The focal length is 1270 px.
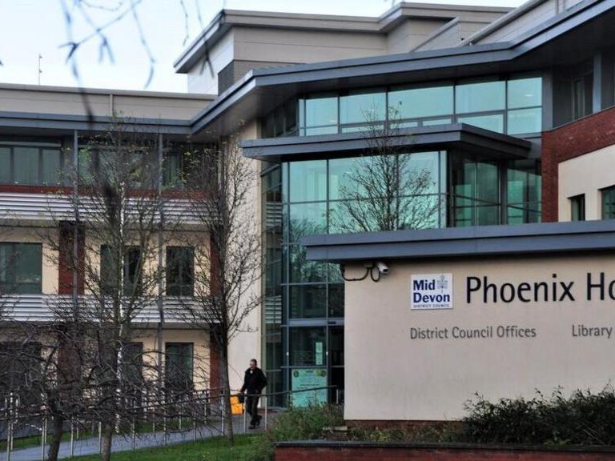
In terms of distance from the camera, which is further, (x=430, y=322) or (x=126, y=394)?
(x=430, y=322)

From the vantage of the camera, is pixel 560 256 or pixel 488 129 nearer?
pixel 560 256

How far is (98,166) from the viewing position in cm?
3464

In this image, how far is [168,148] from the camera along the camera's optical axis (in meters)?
39.8

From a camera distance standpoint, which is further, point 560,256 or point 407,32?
point 407,32

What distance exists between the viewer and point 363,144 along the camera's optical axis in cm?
3385

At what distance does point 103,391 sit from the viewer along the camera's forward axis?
55.7 ft

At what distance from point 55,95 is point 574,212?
752 inches

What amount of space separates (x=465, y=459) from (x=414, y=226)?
15.5 m

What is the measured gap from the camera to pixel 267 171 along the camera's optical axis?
3920cm

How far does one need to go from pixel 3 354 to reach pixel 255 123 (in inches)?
942

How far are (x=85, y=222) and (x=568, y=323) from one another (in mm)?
20645

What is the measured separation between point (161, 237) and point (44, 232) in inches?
283

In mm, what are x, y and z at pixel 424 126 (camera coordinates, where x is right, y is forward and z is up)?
(3035, 32898, 2702)

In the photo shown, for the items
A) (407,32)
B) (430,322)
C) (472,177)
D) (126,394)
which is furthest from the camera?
(407,32)

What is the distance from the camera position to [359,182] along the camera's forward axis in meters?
32.8

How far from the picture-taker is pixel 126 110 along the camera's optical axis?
135 ft

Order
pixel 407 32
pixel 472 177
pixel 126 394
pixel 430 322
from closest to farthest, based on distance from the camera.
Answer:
pixel 126 394 → pixel 430 322 → pixel 472 177 → pixel 407 32

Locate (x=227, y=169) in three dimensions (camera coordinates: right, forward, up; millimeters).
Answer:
(-2197, 34635, 1674)

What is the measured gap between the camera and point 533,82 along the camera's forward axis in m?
33.9

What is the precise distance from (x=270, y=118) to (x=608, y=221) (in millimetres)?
22504

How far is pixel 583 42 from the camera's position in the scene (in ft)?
102

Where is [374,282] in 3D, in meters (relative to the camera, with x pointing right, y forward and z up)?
(1.10, 20.85, -0.87)
